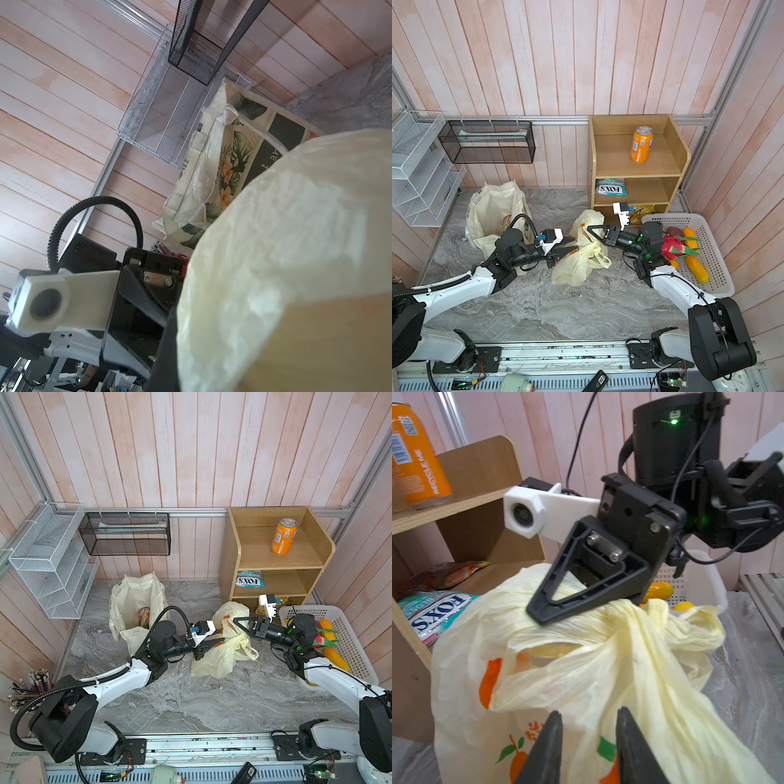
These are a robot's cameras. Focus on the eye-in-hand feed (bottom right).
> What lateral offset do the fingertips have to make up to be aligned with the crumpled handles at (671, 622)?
Right: 5.3 centimeters.
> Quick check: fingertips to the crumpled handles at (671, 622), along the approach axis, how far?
5.3 centimeters.
